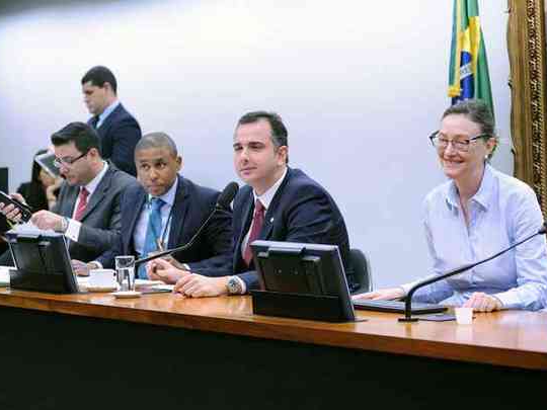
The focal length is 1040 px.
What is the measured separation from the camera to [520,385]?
224 centimetres

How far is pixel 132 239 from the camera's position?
15.1 ft

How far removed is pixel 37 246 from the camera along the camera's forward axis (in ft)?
12.0

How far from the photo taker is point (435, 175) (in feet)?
18.2

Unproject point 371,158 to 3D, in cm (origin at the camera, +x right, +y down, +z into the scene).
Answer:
(55, -26, 586)

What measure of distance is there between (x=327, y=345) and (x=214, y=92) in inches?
166

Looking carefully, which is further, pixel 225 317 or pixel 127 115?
pixel 127 115

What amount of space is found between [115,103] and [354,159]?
1.61 metres

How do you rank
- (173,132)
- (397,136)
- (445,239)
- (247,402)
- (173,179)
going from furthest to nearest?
(173,132)
(397,136)
(173,179)
(445,239)
(247,402)

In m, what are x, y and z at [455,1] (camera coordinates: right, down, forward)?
(0.89, -1.00, 5.12)

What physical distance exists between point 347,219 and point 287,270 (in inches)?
126

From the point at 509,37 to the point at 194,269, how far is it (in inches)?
78.2

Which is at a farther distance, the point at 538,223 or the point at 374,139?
the point at 374,139

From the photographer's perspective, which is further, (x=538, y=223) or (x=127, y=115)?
(x=127, y=115)

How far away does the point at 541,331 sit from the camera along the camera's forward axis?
8.17ft

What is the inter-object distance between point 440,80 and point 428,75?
81 millimetres

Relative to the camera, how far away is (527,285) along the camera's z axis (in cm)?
317

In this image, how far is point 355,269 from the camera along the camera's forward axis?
3877 mm

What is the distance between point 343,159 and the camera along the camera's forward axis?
6.01 meters

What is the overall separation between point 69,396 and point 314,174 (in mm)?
2953

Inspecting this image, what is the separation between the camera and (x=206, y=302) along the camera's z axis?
3283mm

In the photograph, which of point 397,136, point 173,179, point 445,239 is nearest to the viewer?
point 445,239

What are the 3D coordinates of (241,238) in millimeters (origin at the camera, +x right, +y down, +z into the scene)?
(-118, 123, 3840)
